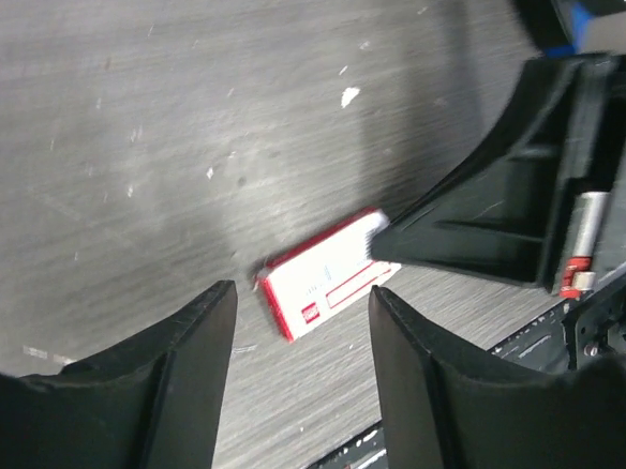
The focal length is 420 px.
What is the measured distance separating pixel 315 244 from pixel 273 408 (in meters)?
0.090

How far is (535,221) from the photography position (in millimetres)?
195

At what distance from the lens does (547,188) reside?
18.6cm

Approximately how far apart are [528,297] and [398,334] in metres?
0.256

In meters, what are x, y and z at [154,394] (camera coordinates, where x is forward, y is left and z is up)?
(0.070, 0.027, -0.027)

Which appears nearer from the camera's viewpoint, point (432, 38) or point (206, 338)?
point (206, 338)

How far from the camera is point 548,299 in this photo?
32.9cm

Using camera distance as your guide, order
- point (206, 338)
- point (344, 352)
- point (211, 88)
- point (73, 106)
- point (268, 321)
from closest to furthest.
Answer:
point (206, 338), point (73, 106), point (211, 88), point (268, 321), point (344, 352)

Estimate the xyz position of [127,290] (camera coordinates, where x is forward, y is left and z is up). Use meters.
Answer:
(0.175, 0.078, -0.024)

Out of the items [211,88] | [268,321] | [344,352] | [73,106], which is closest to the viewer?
[73,106]

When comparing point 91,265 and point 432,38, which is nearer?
point 91,265

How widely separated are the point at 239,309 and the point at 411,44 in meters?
0.168

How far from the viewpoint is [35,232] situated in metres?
0.156

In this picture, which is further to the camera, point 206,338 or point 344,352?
point 344,352

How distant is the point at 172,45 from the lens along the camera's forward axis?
0.171 metres

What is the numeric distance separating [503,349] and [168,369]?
29.4 centimetres

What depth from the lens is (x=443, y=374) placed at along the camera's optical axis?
73 mm

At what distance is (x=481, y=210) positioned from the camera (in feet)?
0.659

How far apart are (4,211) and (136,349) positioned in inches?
4.19

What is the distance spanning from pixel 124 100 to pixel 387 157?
134 millimetres

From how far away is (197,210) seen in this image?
0.185 meters

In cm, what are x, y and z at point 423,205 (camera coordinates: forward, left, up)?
(20.6, -5.4, 1.4)

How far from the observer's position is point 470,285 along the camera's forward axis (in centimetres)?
28.1
